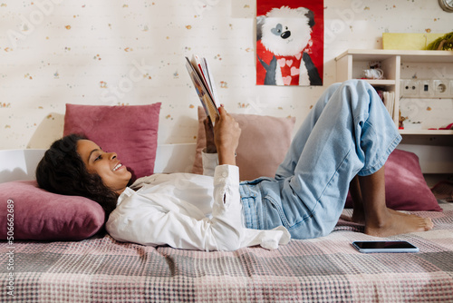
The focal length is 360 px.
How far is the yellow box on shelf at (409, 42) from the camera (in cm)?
215.0
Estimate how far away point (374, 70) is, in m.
2.096
